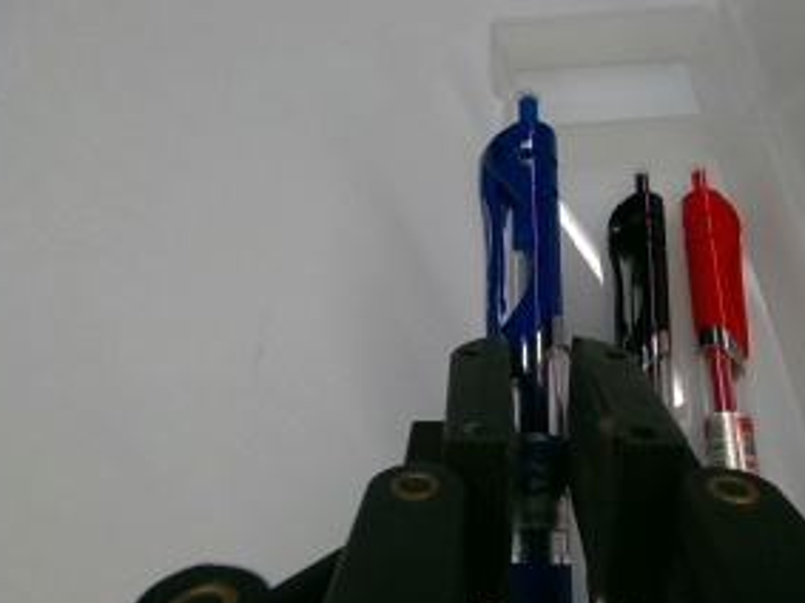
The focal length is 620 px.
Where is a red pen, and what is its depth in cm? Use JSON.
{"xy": [712, 220], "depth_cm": 17.5}
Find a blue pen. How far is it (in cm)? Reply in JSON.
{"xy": [519, 177], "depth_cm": 11.8}
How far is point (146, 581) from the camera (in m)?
0.15
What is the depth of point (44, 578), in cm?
14.6
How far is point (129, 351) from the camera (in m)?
0.17
